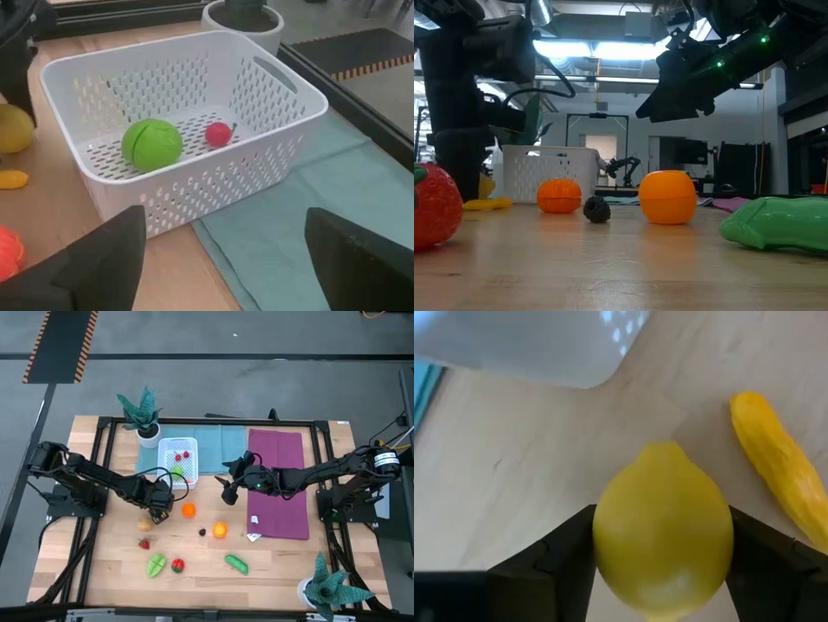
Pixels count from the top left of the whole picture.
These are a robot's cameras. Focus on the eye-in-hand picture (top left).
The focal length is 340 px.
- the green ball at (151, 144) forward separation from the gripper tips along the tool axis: 0.18 meters
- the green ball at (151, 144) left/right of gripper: left
